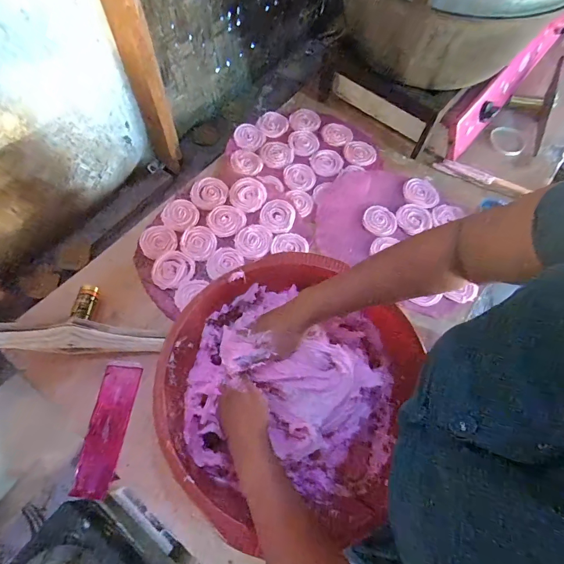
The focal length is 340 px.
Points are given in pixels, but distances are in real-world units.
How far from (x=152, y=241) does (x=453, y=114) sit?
0.708 metres

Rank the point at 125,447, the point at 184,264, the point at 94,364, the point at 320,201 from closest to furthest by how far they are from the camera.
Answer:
1. the point at 125,447
2. the point at 94,364
3. the point at 184,264
4. the point at 320,201

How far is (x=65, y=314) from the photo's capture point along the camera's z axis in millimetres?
598

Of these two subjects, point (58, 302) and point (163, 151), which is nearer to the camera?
point (58, 302)

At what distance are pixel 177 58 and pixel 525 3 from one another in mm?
688

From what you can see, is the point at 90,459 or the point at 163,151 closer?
the point at 90,459

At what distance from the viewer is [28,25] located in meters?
0.498

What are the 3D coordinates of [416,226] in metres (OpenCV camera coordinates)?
(0.295, -0.122, 0.738)

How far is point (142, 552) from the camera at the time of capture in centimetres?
84.0

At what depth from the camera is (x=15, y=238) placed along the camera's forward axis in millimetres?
662

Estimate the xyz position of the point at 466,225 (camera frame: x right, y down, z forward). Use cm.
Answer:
(21.9, -6.7, 40.0)

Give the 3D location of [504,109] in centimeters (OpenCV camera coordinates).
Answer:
(57.8, -44.7, 87.4)

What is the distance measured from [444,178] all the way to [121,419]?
2.769 feet

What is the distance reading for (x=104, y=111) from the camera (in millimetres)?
667

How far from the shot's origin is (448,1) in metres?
0.513

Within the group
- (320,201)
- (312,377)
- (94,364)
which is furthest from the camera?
(320,201)

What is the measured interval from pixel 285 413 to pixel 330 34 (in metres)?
1.187

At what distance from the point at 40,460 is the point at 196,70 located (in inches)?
46.04

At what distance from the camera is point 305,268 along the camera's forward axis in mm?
550

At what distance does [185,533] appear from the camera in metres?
0.487

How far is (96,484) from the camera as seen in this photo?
50.7 centimetres

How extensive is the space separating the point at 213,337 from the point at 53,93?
497 millimetres

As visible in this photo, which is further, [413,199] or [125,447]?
[413,199]
